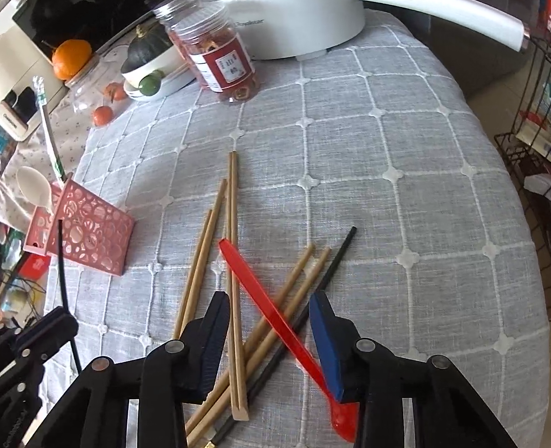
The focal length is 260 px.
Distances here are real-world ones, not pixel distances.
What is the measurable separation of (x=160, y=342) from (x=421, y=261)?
8.56 inches

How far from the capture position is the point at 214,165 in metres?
0.25

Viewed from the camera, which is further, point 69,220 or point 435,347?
point 69,220

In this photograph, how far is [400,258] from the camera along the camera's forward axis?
0.535 ft

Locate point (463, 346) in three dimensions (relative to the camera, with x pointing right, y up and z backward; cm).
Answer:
(12.6, -8.0, -12.2)

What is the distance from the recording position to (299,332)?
163 millimetres

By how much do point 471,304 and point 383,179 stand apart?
4.65 inches

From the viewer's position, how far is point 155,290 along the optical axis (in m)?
0.21

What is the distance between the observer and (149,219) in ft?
0.81

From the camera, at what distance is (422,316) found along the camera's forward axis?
142 millimetres

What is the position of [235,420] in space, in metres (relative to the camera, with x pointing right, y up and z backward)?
(-0.027, -0.135, -0.137)

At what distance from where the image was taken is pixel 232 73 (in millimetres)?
240

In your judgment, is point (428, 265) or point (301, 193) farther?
point (301, 193)

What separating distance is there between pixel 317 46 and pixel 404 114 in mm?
145

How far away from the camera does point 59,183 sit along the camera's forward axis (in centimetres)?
16.7

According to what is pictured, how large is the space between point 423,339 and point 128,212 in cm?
30.9

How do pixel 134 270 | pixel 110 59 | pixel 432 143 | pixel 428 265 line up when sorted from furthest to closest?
pixel 110 59 > pixel 134 270 > pixel 432 143 > pixel 428 265

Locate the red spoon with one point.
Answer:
(265, 310)
